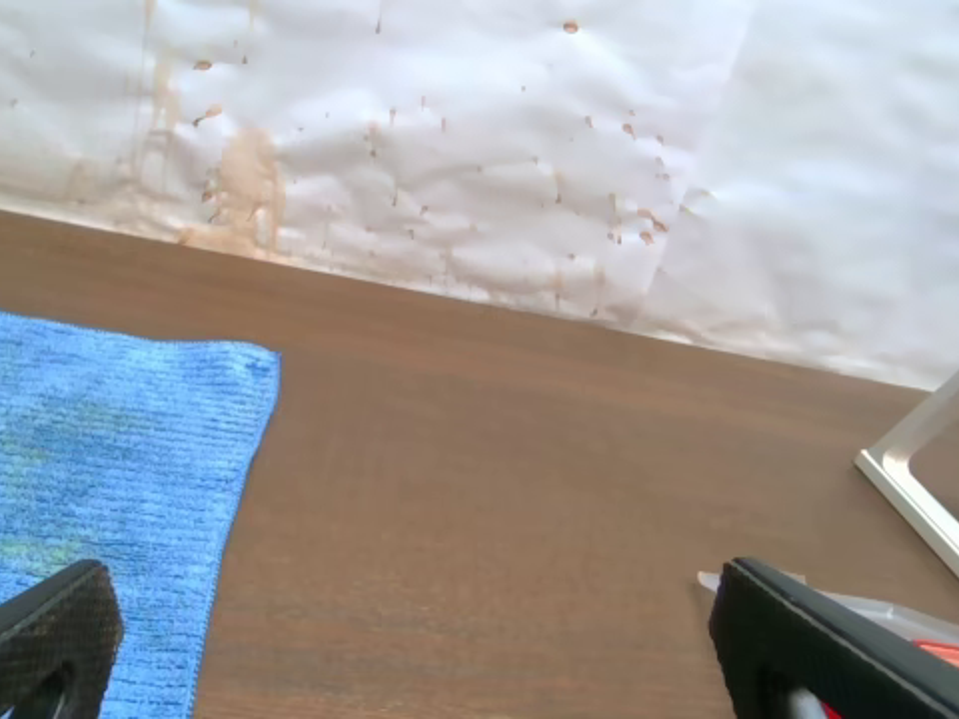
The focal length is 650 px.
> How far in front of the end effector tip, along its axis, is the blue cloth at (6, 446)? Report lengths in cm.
About 19.5 cm.
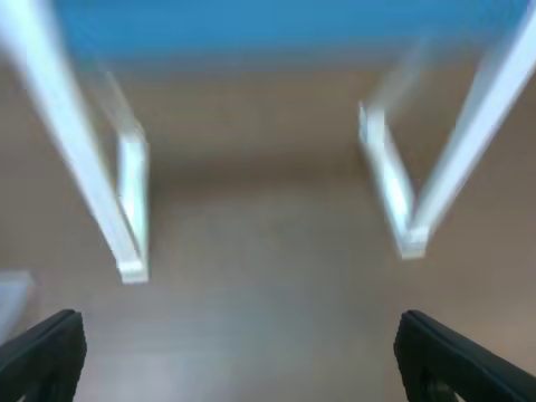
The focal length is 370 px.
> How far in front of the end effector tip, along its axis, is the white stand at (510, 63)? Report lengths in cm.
About 15.9 cm.
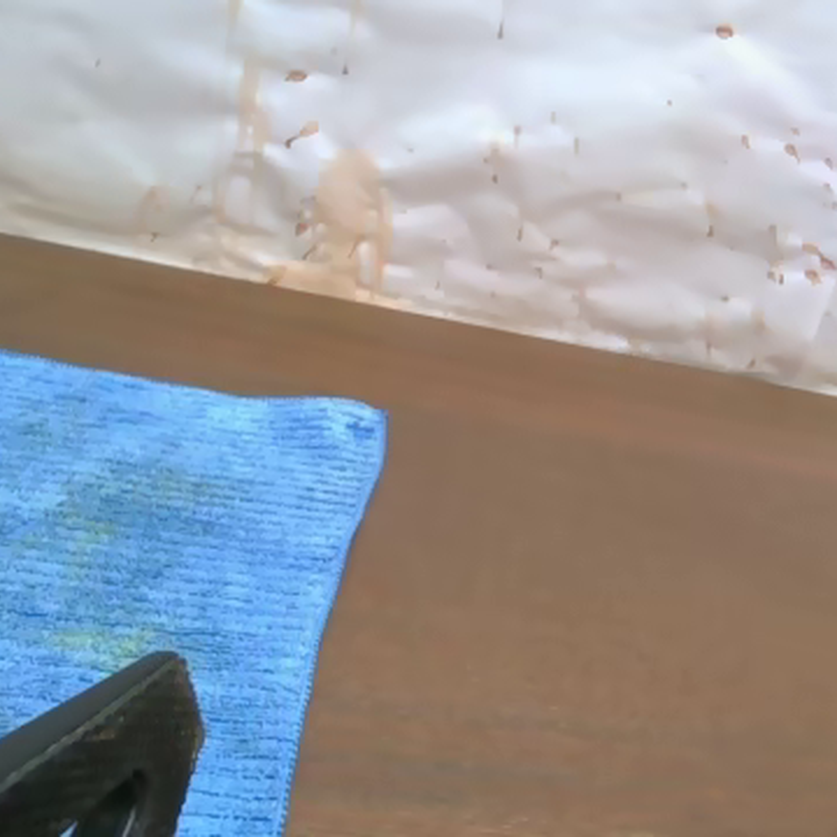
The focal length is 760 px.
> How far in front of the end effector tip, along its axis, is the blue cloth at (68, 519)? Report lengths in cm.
About 19.5 cm.
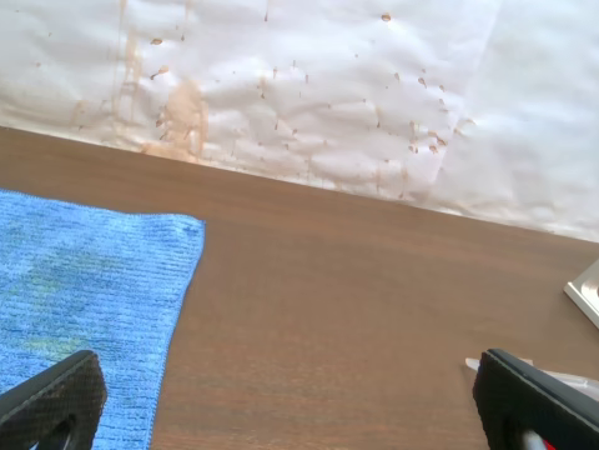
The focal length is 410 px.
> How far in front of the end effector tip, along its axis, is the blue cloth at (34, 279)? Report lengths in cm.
About 19.5 cm.
